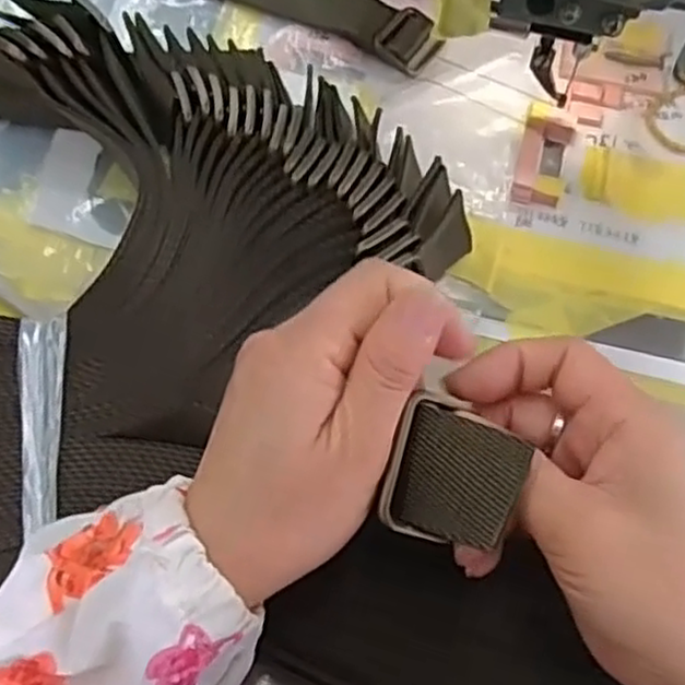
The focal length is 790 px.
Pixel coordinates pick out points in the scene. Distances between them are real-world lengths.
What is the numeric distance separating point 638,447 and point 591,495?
2.0cm

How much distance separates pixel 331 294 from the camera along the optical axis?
0.233 meters

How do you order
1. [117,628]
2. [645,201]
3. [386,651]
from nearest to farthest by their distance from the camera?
1. [117,628]
2. [386,651]
3. [645,201]

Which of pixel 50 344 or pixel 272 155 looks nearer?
pixel 50 344

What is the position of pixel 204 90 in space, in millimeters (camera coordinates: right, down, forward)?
(-62, -113, 367)

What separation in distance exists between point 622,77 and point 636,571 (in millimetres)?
325

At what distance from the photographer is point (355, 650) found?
0.299 m

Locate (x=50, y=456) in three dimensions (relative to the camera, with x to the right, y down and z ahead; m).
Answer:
(-0.108, 0.042, 0.294)

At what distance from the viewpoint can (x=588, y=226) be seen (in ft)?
1.306

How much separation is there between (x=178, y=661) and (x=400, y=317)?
4.53 inches

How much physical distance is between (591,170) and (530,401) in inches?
8.00

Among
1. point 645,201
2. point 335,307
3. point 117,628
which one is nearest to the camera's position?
point 117,628

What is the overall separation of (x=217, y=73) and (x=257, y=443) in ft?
0.710

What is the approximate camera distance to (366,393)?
226 millimetres

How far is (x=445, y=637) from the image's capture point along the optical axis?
11.75 inches

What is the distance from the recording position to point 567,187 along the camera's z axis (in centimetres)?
40.5

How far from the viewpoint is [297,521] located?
0.222 meters

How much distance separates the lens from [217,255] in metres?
0.336

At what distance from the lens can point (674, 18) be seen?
46.4cm

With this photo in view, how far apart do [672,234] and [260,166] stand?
0.678 ft

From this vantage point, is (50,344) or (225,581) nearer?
(225,581)

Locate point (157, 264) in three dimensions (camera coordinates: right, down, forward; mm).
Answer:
(-76, -31, 330)
